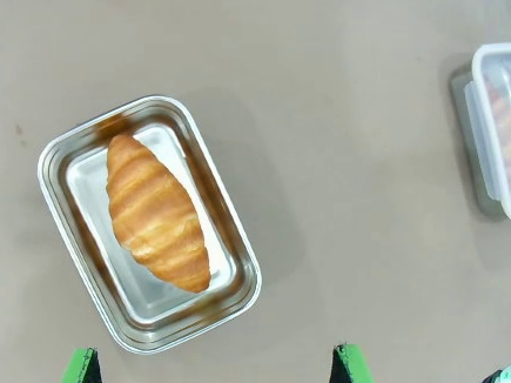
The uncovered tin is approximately 14 centimetres in width.
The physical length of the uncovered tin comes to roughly 20 centimetres.
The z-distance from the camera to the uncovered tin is 36 centimetres.
